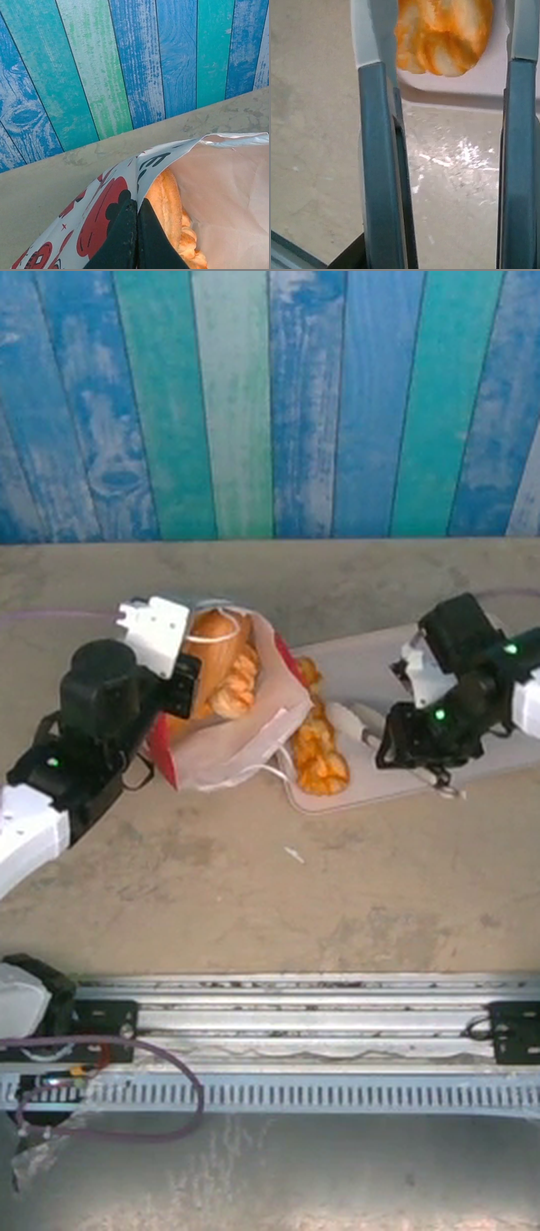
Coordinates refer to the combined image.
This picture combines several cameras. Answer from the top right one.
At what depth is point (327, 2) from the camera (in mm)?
271

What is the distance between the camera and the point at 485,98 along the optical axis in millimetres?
215

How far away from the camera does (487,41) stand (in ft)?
0.632

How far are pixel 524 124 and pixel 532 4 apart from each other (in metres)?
0.031

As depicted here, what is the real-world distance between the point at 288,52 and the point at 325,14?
0.187 feet

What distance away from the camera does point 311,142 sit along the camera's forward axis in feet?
1.056

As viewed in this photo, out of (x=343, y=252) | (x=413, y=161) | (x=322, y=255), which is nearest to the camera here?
(x=343, y=252)

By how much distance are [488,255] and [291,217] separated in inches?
8.56

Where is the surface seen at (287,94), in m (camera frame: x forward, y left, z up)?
(0.323, 0.109, 0.037)

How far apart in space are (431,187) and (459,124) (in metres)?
0.059

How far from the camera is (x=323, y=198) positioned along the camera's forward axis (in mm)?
332

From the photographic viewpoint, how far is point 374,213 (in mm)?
75

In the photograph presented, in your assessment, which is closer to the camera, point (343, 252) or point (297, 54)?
point (343, 252)

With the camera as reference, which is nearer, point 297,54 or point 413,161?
point 413,161

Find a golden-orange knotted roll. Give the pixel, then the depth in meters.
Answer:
(439,6), 0.191 meters

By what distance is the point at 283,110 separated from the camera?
33.2cm

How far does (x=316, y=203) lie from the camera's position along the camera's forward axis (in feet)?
1.112

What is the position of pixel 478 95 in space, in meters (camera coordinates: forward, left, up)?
(0.216, -0.049, 0.026)
